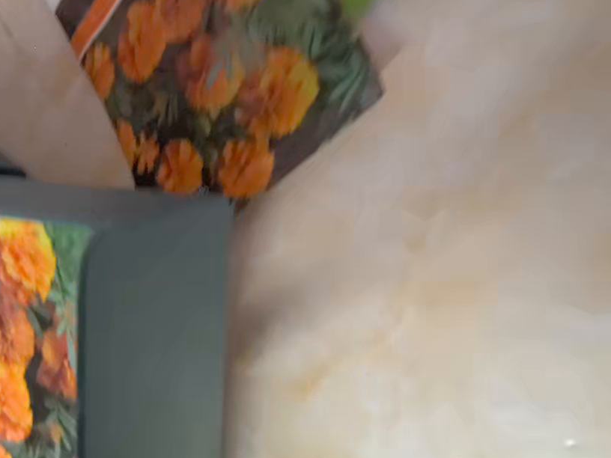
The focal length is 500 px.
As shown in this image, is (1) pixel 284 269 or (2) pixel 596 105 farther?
(1) pixel 284 269

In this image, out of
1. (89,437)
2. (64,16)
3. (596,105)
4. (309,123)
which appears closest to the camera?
(89,437)

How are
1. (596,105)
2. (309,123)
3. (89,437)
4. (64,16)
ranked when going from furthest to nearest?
(64,16)
(309,123)
(596,105)
(89,437)

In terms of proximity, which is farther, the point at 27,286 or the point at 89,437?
the point at 27,286

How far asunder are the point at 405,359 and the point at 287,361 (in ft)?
0.142

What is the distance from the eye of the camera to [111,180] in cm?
22.8

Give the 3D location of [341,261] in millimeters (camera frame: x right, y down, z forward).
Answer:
(11, 11, 191)

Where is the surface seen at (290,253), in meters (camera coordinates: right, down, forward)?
(-0.007, 0.009, 0.197)

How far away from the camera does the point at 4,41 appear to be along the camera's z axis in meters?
0.251

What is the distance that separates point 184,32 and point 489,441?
0.574ft

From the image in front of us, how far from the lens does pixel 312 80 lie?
0.613 feet

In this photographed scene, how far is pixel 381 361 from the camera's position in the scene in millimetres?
188

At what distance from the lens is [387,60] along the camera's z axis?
0.181 m

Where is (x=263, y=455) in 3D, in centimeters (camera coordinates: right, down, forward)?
(-1.7, 8.8, 20.7)

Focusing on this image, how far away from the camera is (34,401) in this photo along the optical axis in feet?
0.578

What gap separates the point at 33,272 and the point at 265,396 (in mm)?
104

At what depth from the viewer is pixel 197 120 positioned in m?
0.205

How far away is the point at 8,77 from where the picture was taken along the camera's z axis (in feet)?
0.827

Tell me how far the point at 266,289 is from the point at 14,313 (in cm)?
10.0

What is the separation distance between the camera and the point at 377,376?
18.8 centimetres

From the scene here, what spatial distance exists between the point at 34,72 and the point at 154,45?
0.082 metres

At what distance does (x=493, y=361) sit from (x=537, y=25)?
0.300ft
